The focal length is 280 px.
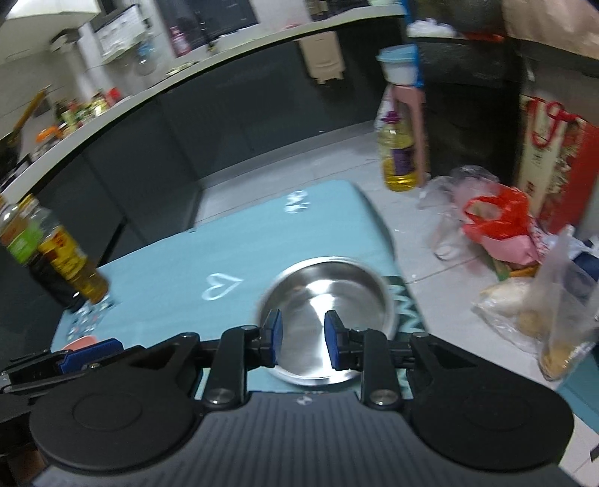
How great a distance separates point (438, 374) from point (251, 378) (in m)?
0.207

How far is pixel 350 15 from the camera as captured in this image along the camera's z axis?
0.826 m

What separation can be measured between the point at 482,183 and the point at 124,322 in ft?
3.089

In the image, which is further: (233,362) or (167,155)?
(167,155)

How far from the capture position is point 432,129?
921 mm

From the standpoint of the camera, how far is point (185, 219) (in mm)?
1406

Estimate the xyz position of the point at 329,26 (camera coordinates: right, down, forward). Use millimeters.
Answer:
(147, -1184, 1130)

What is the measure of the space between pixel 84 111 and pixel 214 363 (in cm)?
181.7

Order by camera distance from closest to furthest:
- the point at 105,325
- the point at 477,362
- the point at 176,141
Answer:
the point at 477,362
the point at 105,325
the point at 176,141

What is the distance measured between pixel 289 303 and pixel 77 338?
1.272 ft

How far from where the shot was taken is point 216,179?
5.677 feet

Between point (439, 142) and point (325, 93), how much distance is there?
2.676 feet

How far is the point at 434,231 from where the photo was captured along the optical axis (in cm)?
96.7

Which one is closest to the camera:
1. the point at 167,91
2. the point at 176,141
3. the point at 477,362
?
the point at 477,362

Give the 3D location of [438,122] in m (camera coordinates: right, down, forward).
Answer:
(0.500, -0.462, 0.856)

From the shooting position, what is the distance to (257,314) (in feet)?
0.818

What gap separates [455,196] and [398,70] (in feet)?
1.842

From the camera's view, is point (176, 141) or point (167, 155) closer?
point (167, 155)

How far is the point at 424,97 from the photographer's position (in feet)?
2.858

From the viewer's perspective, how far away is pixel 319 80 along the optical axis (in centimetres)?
127.9

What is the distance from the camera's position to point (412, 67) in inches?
32.74

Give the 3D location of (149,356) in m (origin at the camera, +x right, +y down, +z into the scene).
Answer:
(-0.048, 0.034, 0.073)

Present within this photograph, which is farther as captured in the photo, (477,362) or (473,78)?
(473,78)
